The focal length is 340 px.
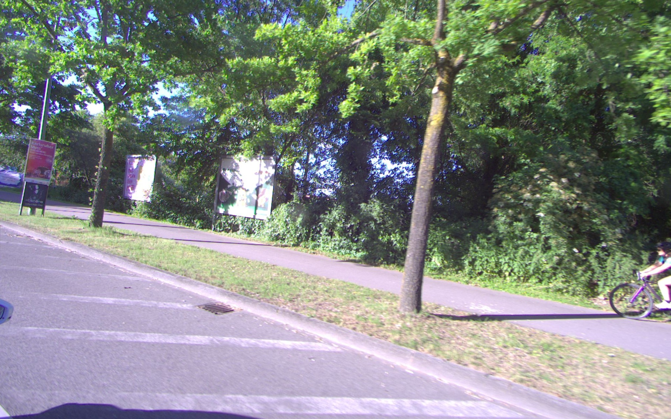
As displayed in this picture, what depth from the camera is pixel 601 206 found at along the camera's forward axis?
902 centimetres

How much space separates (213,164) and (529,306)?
592 inches

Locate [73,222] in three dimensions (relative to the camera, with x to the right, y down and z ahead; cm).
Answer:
(-944, 14, 1234)

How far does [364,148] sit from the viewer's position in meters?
13.3

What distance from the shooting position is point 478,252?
32.4 ft

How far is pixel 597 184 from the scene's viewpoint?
9.59 metres

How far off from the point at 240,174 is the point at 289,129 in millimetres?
9740

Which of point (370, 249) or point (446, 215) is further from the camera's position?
point (446, 215)

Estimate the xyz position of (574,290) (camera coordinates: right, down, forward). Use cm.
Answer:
(597, 174, 868)

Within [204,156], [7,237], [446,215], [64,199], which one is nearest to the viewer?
[7,237]

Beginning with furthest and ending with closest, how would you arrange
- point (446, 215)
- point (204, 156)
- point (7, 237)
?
1. point (204, 156)
2. point (446, 215)
3. point (7, 237)

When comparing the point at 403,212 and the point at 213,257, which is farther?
the point at 403,212

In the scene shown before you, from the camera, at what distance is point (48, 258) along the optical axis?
6.81 metres

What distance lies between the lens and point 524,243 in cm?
937

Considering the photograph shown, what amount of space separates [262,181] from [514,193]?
10564 millimetres

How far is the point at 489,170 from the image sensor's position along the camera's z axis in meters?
18.4

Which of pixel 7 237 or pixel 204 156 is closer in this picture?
pixel 7 237

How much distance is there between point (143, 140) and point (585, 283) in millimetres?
18347

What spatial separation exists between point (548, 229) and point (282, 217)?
8.99 metres

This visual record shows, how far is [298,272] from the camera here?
26.4 feet

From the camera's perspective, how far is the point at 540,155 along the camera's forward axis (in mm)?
9645

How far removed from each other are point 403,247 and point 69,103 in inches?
646

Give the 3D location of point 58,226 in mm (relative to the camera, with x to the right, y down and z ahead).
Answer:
(-8626, 229, 10679)
